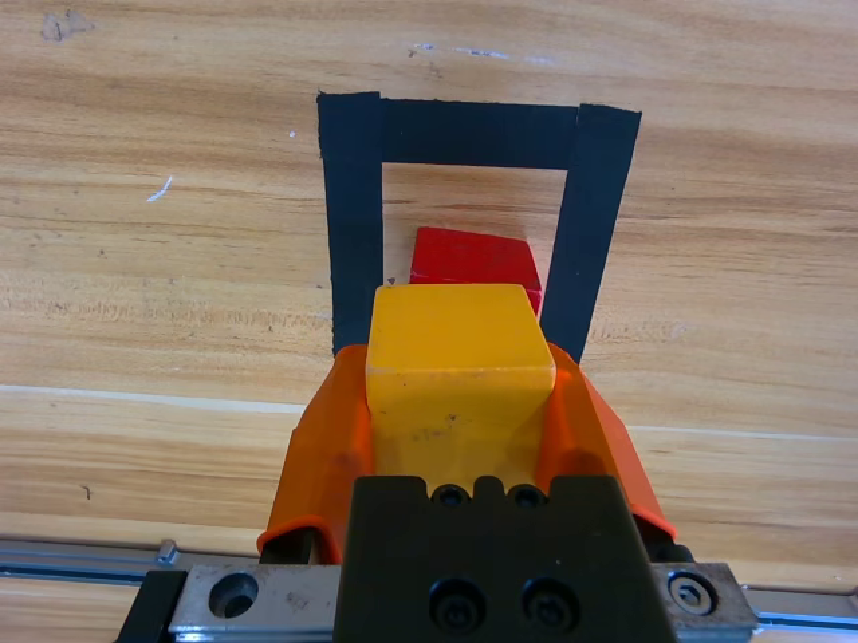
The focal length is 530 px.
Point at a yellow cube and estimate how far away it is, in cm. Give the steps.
Pixel: (460, 365)
Edge pixels: (366, 387), (553, 387)
Size in pixels = 553 − 366 = 187 px
Real size ≈ 4.2 cm
Distance = focal length × real size ÷ size in pixels = 530 × 4.2 ÷ 187 = 11.9 cm
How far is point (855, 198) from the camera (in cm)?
17.5
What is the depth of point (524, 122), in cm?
16.7
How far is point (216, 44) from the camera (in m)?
0.160
